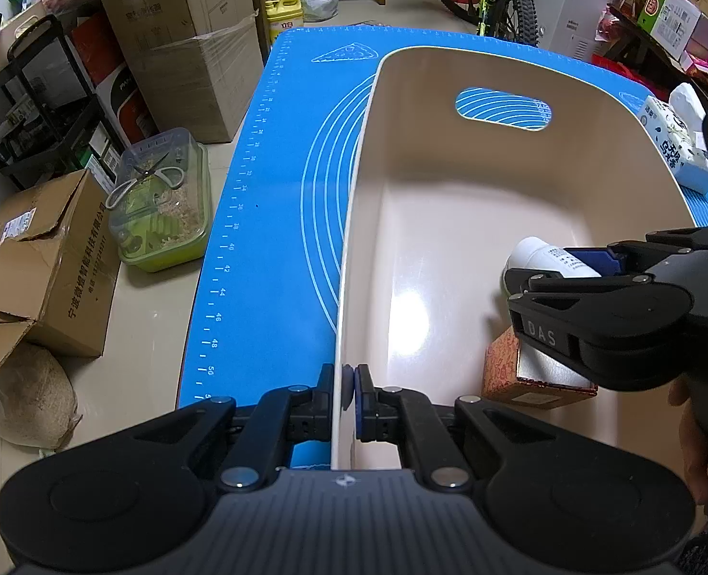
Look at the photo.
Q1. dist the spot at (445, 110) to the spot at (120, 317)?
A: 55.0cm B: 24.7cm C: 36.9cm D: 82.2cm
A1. D

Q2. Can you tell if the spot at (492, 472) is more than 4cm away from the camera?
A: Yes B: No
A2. A

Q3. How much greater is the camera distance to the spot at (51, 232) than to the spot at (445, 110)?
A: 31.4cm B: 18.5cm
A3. A

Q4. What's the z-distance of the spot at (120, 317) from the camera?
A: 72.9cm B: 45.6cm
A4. A

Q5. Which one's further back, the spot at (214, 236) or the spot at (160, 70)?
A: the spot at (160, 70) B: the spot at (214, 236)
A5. A

